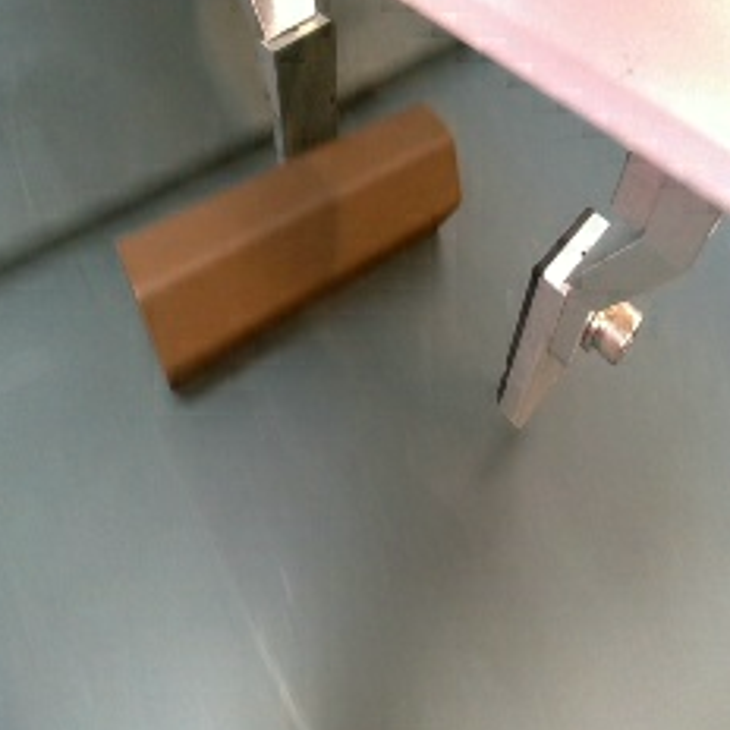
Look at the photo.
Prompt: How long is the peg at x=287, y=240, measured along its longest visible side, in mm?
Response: Best guess, 99 mm.

